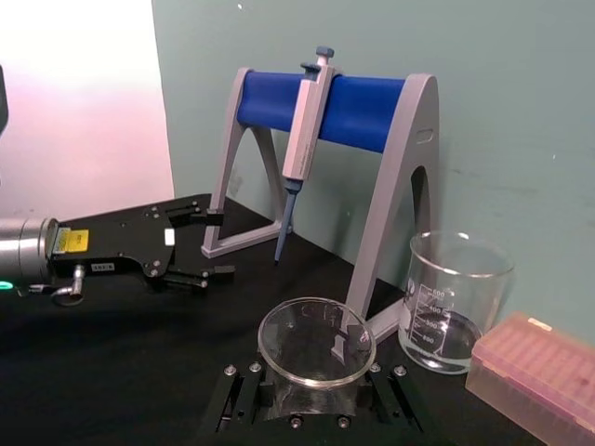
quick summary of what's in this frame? A lab-style setup on a black surface, with a pipette hanging on a blue and grey stand, a glass beaker held by the gripper in the foreground, another beaker and a pink-lidded box on the right, and a second robot gripper on the left.
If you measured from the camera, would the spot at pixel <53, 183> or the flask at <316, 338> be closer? the flask at <316, 338>
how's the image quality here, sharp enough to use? It's a bit soft and low-res, but the main objects are clear enough to make out.
